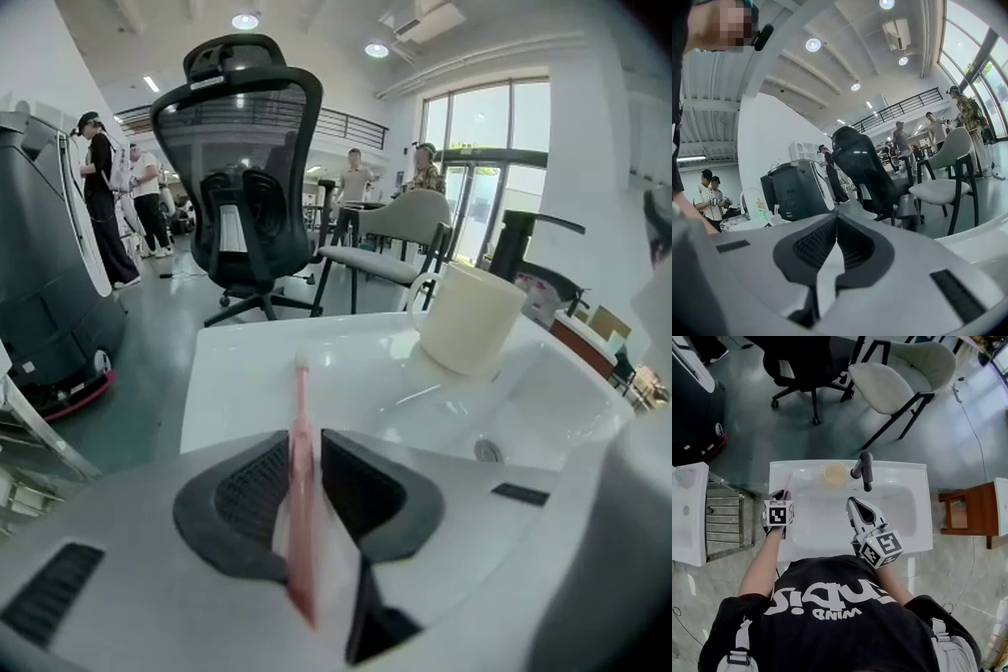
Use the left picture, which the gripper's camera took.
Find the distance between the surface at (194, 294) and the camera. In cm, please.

116 cm

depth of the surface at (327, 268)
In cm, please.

94 cm

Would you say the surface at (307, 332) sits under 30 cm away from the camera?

yes

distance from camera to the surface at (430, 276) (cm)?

18 cm

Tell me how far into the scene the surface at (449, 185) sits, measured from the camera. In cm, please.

362 cm

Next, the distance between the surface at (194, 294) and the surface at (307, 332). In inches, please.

55 in

